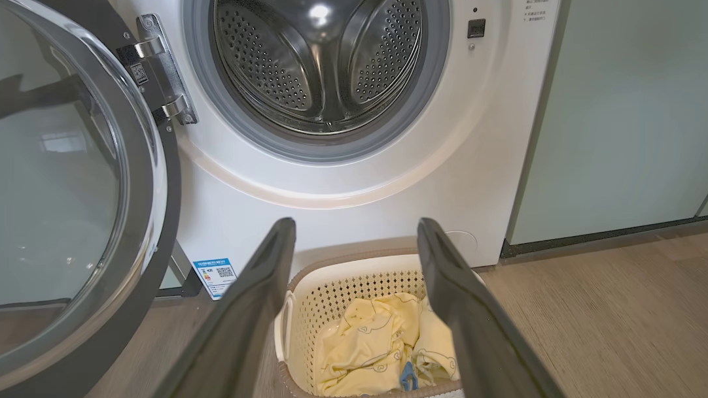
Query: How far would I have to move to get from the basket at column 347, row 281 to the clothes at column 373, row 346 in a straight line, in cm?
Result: 12.4 cm
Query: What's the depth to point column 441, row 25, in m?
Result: 0.400 m
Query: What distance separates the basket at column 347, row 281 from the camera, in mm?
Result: 592 mm
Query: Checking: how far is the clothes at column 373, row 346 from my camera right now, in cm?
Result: 50.2 cm
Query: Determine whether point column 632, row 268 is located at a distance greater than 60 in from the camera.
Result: No
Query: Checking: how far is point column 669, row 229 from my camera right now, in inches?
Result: 29.0 in
